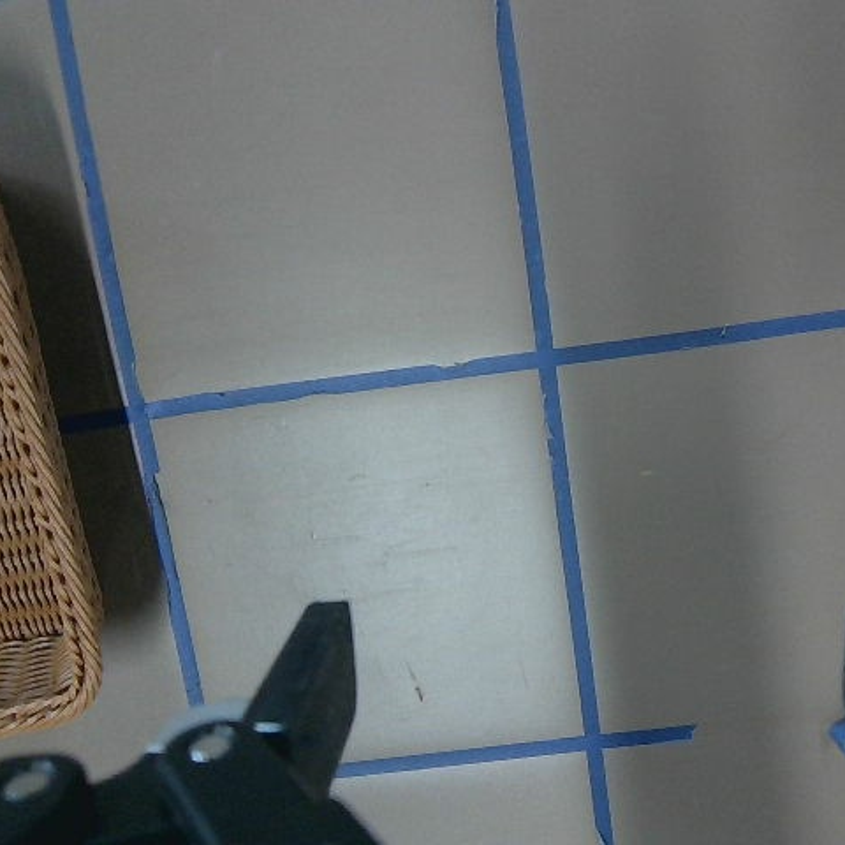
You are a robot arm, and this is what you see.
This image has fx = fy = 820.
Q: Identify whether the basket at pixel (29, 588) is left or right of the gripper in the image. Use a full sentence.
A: In the photo, the basket is found to the left of the gripper.
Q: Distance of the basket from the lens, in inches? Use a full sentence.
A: Relative to the camera, the basket sits at a depth of 18.6 in.
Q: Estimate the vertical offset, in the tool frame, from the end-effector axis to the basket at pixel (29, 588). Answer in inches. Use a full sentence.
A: The gripper's vertical error to the basket at pixel (29, 588), expressed in its own frame, is 4.8 in down.
